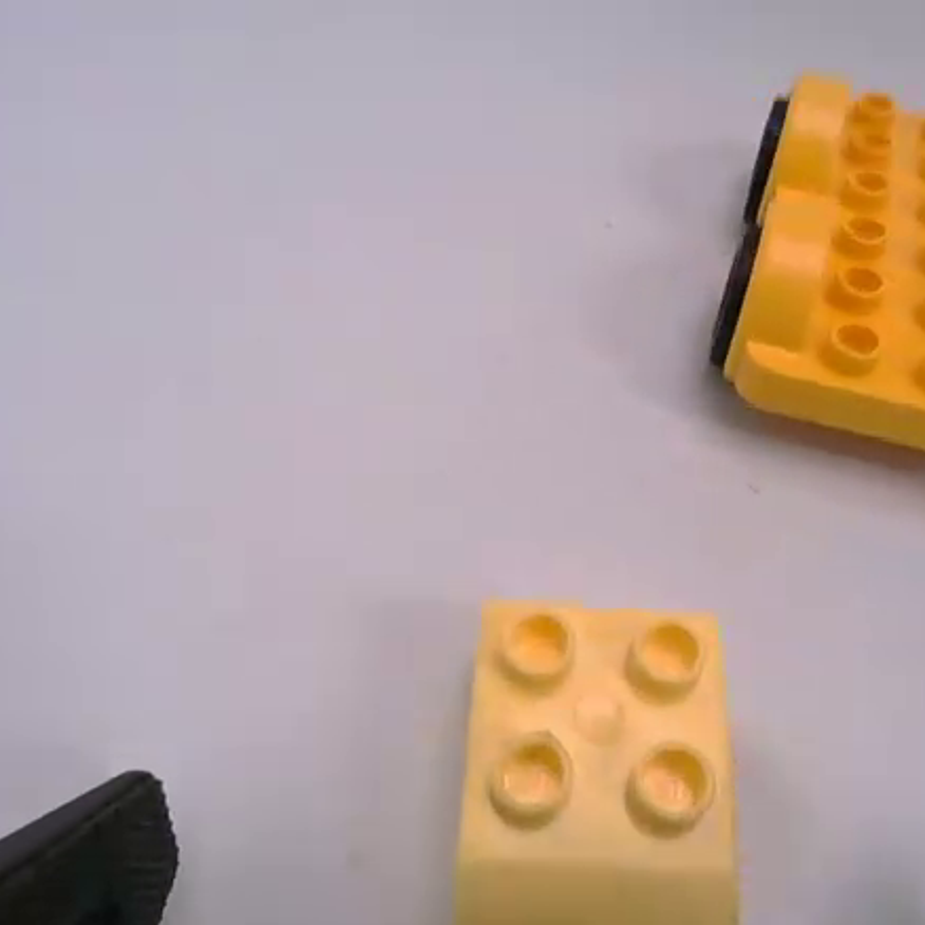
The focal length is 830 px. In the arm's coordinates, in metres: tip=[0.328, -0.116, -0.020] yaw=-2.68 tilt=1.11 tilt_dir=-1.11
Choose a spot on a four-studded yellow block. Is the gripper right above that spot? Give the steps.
Four-studded yellow block: at (598, 818)
Where the gripper would land: (571, 814)
Gap right in the picture: about 0.003 m
Gap up in the picture: about -0.001 m
Picture right, in the arm's axes = (cos(yaw), sin(yaw)) = (cos(-2.68), sin(-2.68)) = (-0.895, -0.445)
Picture up, in the arm's axes = (-sin(yaw), cos(yaw)) = (0.445, -0.895)
Move = gap right * picture right + gap up * picture up = 0.003 * (-0.895, -0.445) + (-0.001) * (0.445, -0.895) = (-0.003, 0.000) m
Goal = tip + move = (0.328, -0.116) + (-0.003, 0.000) = (0.325, -0.116) m
Length of the move = sqrt((-0.003)^2 + 0.000^2) = 0.003 m
Lined up (within 0.02 m)? 0.003 < 0.02, so yes
